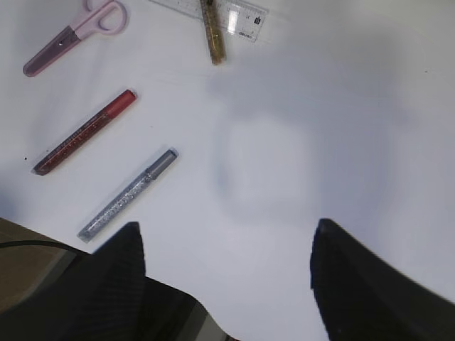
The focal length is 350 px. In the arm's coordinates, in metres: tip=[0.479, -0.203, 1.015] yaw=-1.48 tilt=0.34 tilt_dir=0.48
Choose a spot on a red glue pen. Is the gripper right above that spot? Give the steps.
Red glue pen: pixel (84, 132)
Going straight down, the gripper lands at: (252, 157)
Offset right in the image ~ -0.168 m
Offset up in the image ~ 0.024 m
Image right, in the arm's axes = (cos(yaw), sin(yaw)) = (cos(-1.48), sin(-1.48)) = (0.091, -0.996)
Image up, in the arm's axes = (-sin(yaw), cos(yaw)) = (0.996, 0.091)
Move = offset right * image right + offset up * image up = -0.168 * (0.091, -0.996) + 0.024 * (0.996, 0.091) = (0.009, 0.170) m
Target = tip + move = (0.479, -0.203) + (0.009, 0.170) = (0.488, -0.033) m
Distance to move = sqrt(0.009**2 + 0.170**2) = 0.170 m
Lined up (within 0.02 m)? 0.170 >= 0.02, so no
